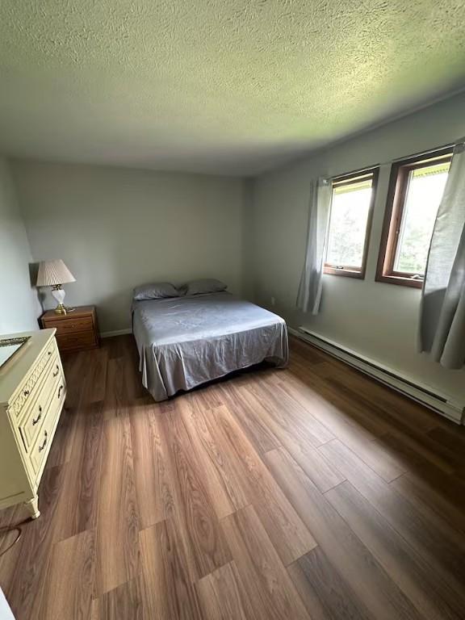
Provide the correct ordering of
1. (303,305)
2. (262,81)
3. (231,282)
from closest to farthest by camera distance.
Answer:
(262,81) < (303,305) < (231,282)

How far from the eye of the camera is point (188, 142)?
2.31m

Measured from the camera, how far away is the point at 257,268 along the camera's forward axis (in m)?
4.09

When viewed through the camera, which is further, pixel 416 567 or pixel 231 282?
pixel 231 282

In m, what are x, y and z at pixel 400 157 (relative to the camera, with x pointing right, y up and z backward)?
(1.35, 1.23, -1.95)

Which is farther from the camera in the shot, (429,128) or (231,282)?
(231,282)

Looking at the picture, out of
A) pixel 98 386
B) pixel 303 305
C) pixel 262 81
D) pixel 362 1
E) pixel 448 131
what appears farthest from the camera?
pixel 303 305

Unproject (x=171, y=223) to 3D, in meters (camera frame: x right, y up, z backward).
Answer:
(-0.89, 1.26, -3.51)

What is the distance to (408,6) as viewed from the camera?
38.3 inches

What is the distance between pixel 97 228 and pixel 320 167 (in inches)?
112

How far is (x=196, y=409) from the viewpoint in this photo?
2.01 meters

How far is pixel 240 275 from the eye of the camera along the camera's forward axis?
4.15 m

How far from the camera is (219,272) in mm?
3988

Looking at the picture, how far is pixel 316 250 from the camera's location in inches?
109

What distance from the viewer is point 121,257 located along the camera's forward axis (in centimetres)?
336

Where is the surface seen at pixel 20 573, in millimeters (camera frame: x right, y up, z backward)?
(-895, -1114, -1021)

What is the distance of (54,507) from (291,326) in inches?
117

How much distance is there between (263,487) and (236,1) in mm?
2246

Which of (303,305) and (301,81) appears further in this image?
(303,305)

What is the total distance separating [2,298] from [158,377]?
57.9 inches

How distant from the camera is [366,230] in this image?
232 centimetres

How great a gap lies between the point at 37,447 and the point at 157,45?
2094 mm

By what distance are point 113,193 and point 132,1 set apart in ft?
8.36
